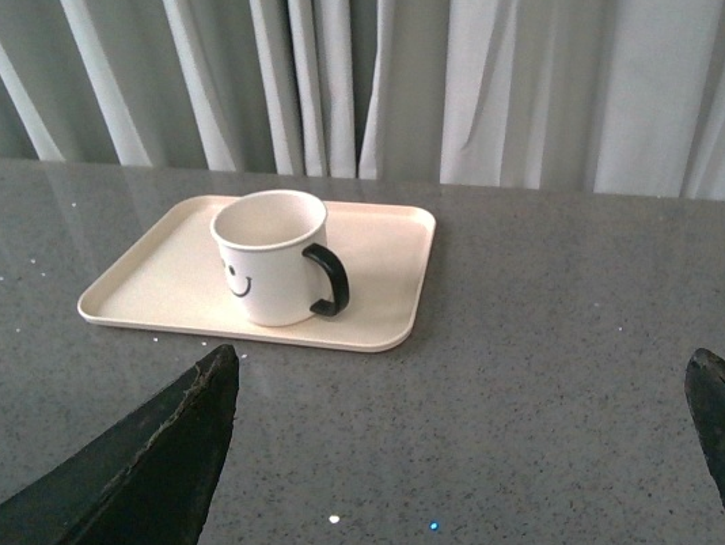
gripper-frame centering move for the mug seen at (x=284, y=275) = left: 113 mm / down: 163 mm
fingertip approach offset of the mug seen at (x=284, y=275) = 274 mm
